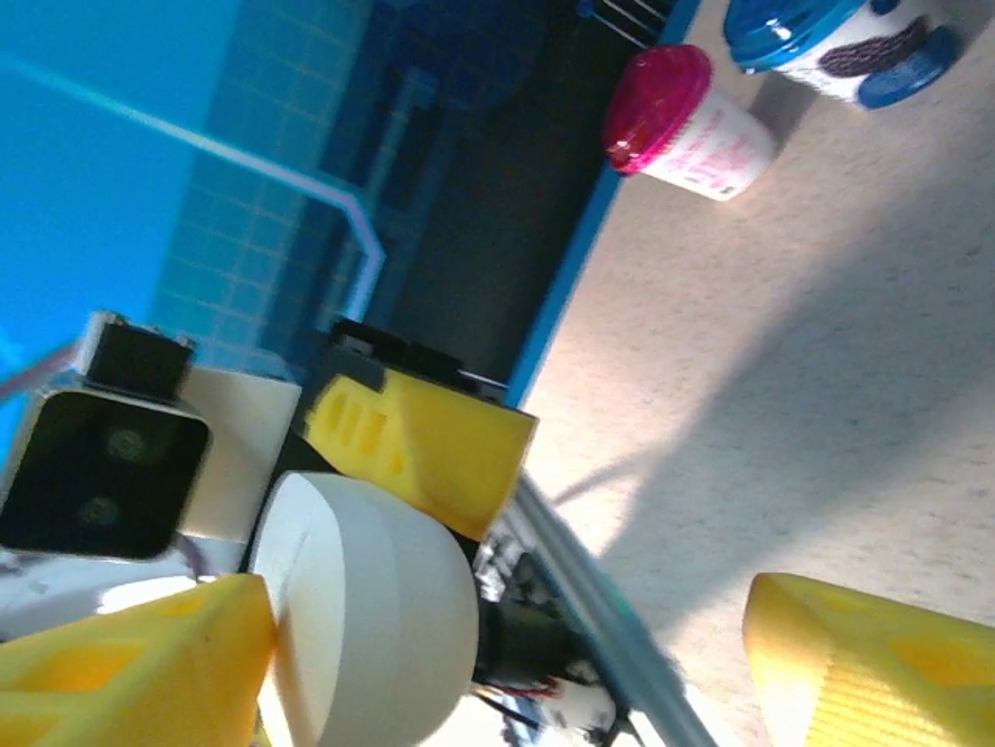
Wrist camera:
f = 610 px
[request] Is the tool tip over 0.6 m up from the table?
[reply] No
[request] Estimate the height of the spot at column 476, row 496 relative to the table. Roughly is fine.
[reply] 0.27 m
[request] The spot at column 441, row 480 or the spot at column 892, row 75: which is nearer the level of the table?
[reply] The spot at column 892, row 75
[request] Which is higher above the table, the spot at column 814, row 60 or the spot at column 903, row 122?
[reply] The spot at column 814, row 60
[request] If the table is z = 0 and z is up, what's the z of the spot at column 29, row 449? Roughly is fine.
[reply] 0.35 m
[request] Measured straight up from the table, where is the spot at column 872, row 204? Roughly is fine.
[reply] 0.00 m
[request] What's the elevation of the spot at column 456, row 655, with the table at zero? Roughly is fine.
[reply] 0.27 m
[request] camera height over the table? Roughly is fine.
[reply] 0.32 m
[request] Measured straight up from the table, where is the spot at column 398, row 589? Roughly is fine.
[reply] 0.29 m
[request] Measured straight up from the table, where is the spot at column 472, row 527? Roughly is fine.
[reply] 0.27 m
